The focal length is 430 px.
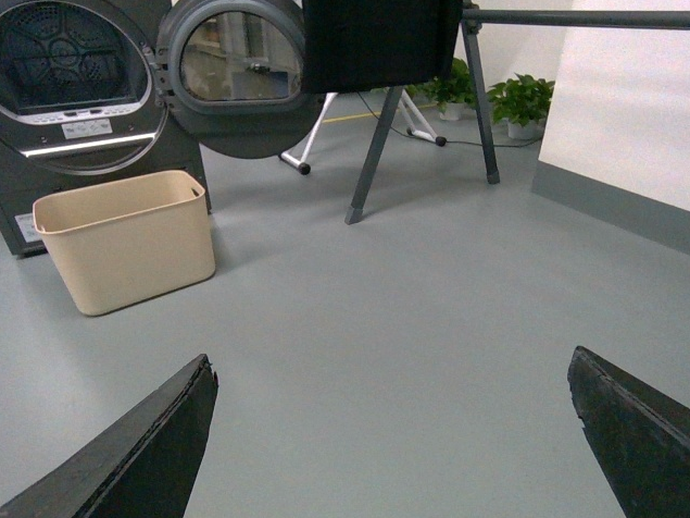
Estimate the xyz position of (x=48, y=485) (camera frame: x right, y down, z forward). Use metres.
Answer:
(-0.043, 0.033, 0.062)

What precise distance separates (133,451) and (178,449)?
14mm

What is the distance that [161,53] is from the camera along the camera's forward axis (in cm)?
111.8

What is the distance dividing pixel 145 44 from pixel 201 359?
127.1 centimetres

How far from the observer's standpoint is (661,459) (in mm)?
73

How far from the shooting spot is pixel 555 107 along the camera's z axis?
1.477 meters

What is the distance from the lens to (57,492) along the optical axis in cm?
6.2

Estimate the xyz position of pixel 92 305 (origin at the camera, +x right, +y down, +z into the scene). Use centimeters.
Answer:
(-57.9, 10.6, 98.7)

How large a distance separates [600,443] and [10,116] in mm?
1359

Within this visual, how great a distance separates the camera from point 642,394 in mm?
81

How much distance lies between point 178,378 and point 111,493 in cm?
2.6

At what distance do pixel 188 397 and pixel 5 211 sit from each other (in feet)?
4.444

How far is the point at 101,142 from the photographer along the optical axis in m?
1.161

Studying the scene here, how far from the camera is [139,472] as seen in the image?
0.069 metres

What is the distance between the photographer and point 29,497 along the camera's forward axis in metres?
0.061

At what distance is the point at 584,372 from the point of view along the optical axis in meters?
0.093

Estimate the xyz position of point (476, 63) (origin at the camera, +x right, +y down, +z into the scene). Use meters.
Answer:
(0.432, -0.641, 1.419)
